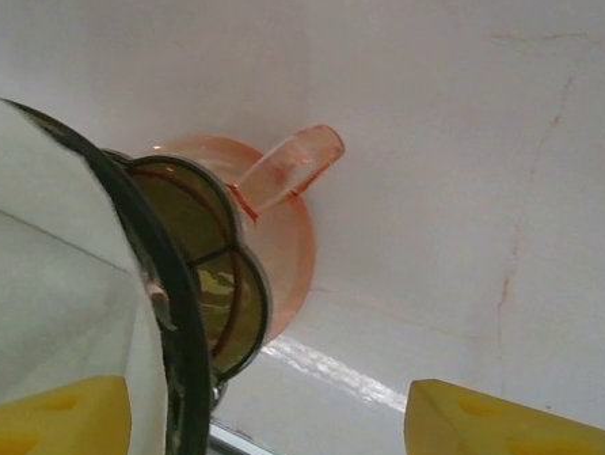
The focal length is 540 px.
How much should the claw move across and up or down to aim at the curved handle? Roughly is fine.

right: 6 mm / up: 4 mm

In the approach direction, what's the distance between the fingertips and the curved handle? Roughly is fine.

98 mm

